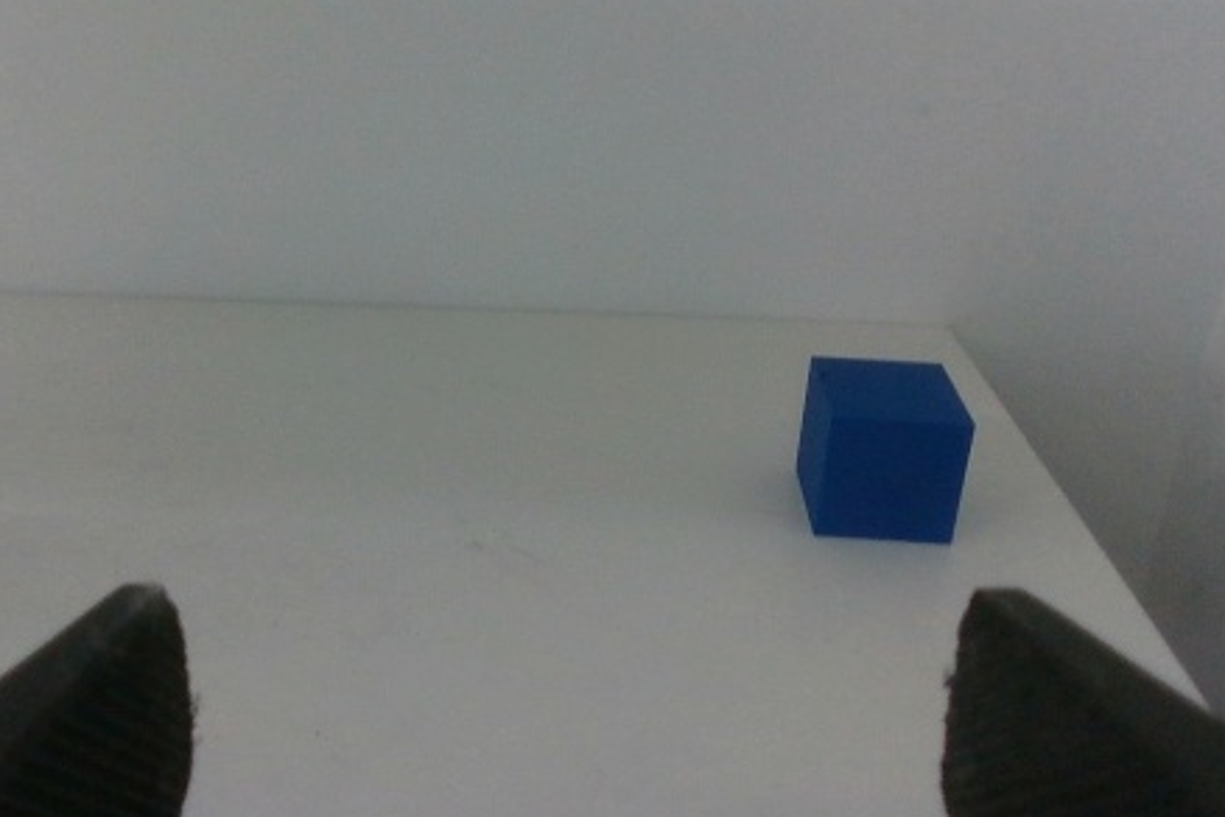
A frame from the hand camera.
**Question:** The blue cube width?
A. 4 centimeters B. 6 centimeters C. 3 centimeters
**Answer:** B

